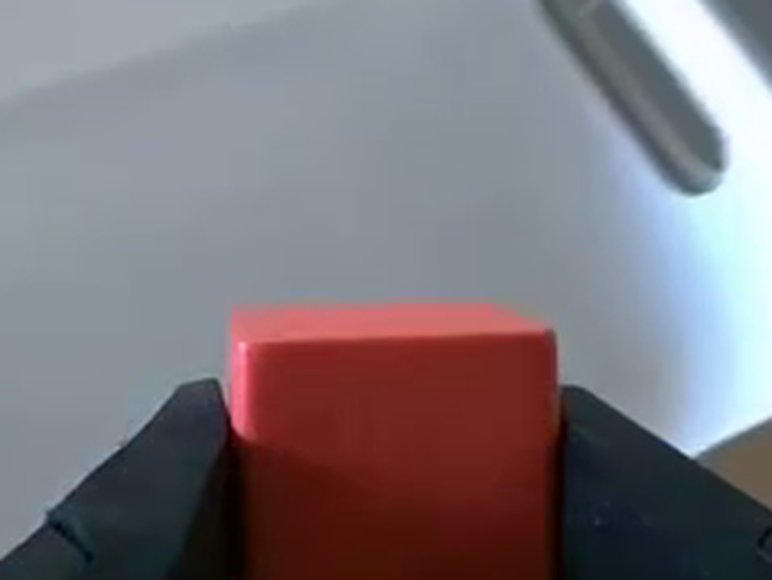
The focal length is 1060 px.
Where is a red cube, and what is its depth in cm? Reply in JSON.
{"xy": [395, 477], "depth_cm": 9.3}
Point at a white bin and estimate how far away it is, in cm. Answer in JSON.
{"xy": [57, 154], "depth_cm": 23.4}
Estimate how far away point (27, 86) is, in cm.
22.5
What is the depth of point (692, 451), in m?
0.18
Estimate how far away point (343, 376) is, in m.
0.09
